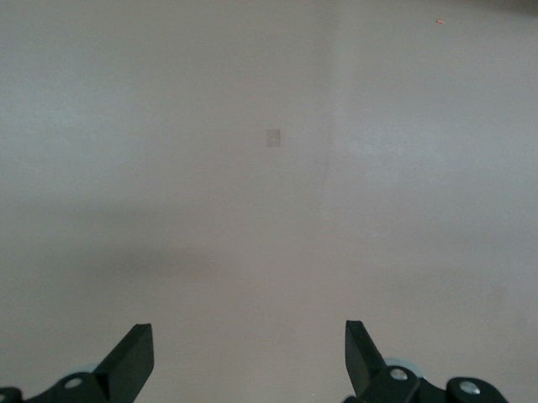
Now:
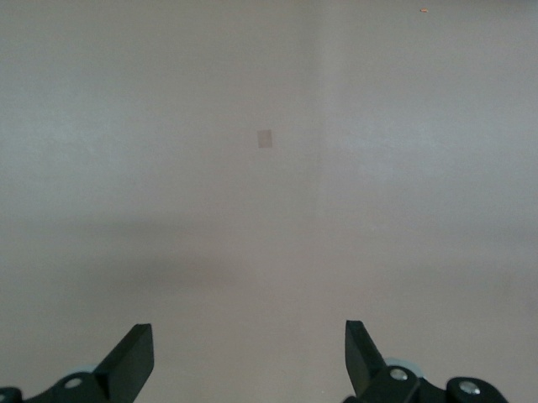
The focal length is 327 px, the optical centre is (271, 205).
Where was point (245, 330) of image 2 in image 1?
[241, 329]
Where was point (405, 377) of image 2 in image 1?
on the gripper
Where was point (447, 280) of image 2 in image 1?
[442, 288]
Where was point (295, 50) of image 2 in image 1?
[310, 50]
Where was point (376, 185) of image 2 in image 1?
[380, 192]
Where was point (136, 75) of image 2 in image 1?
[145, 62]
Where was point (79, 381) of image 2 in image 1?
on the gripper
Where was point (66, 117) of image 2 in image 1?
[68, 100]
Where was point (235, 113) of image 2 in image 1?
[245, 110]
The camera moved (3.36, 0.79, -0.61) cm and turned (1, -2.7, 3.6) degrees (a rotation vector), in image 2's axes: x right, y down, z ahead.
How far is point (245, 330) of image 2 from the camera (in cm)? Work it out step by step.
Match in image 1: (241, 329)
Lens distortion: small
With the camera's turn undone = (241, 329) rotated by (-1, 2.7, -3.6) degrees = (264, 336)
Disparity in x = 264 - 245 = 19 px
Pixels from centre = 264 - 271 = -7 px
Depth = (focal length * move right - pixels from centre * move ahead) / disparity = (327 * 3.36 - (-7) * (-0.61)) / 19 = (1098.72 - 4.27) / 19 = 1094.45 / 19 = 57.6 cm
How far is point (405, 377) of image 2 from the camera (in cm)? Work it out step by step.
Match in image 1: it moves with the camera, so can't triangulate
Depth by eye: about 10.2 cm
